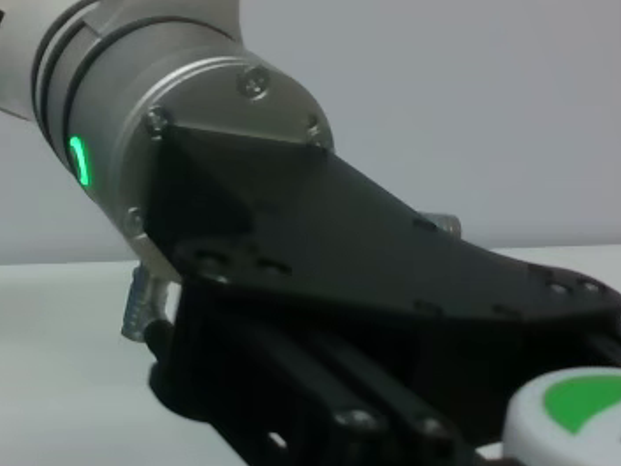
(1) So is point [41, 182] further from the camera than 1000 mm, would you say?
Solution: Nope.
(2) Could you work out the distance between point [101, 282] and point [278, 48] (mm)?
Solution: 198
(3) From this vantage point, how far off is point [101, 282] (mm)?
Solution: 724
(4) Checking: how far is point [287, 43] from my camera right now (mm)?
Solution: 718
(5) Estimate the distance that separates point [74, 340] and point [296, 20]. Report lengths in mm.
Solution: 255
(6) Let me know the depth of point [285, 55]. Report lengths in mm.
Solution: 720
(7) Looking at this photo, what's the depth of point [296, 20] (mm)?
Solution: 713
